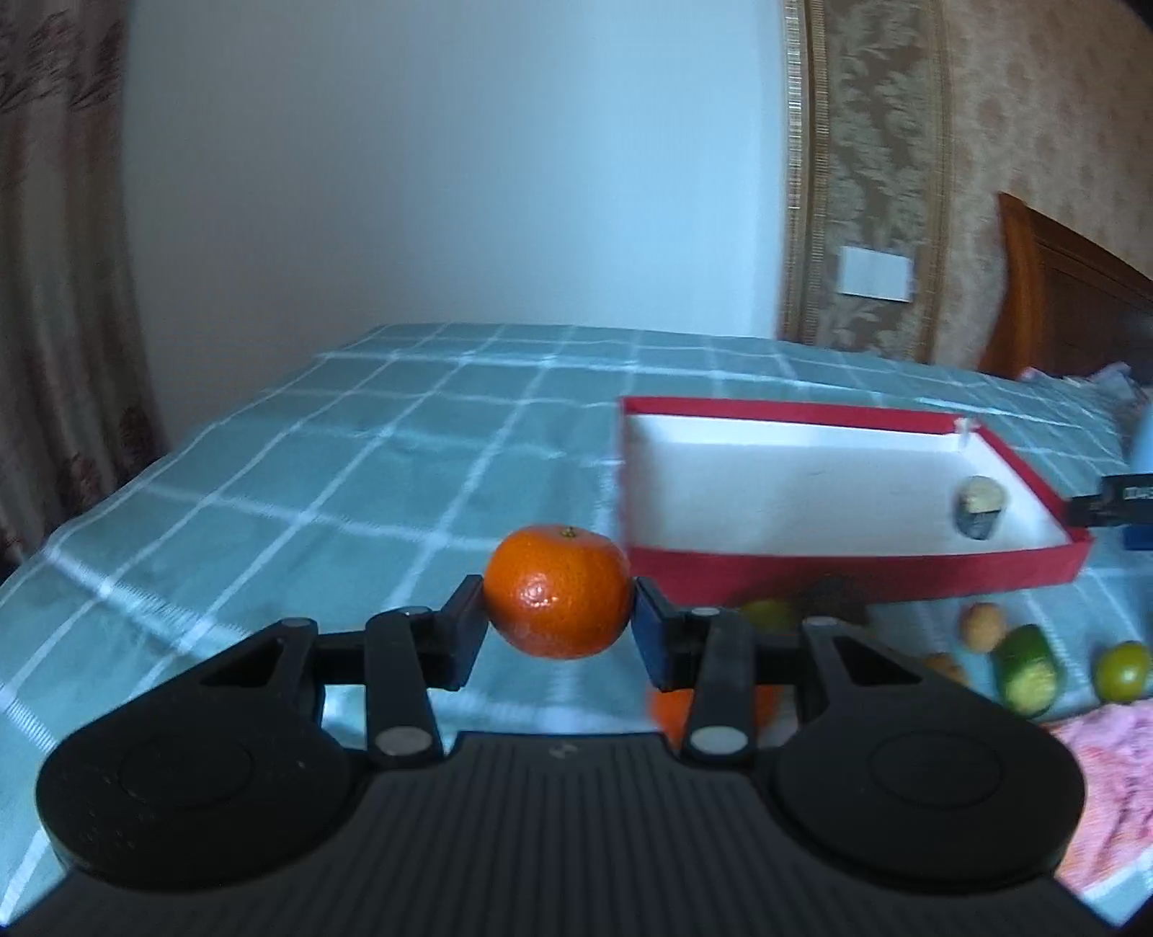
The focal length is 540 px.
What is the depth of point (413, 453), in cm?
37.5
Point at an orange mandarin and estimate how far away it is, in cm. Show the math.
Pixel: (557, 592)
Endpoints: (484, 592), (630, 592)
Size in pixels = 630 - 484 = 146 px
Physical size ≈ 3.8 cm
Depth = focal length * physical size / size in pixels = 540 * 3.8 / 146 = 14.1 cm
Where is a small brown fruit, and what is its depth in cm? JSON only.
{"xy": [982, 625], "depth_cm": 18.7}
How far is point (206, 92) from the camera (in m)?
0.64
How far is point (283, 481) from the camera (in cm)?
33.7
